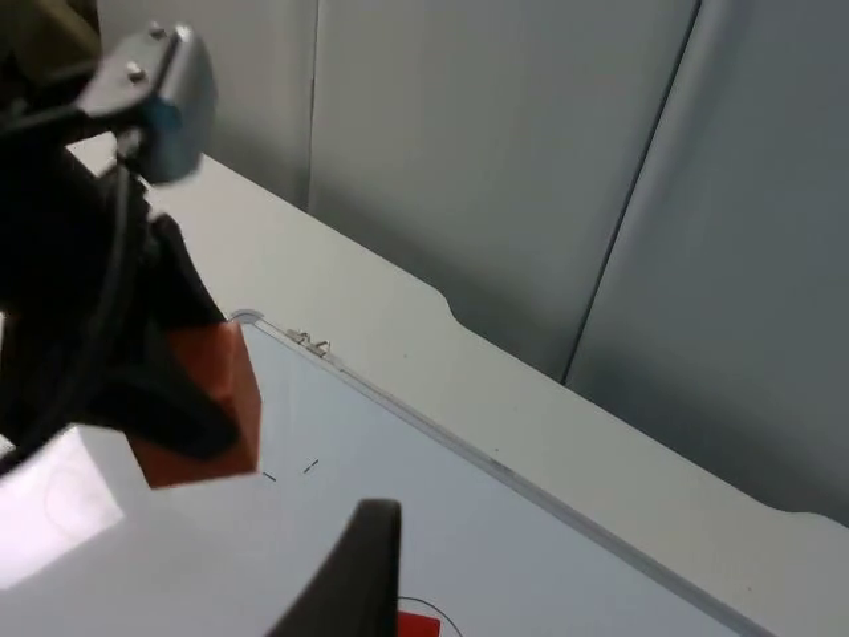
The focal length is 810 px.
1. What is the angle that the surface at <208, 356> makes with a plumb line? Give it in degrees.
72
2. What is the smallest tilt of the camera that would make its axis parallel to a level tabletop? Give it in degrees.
37
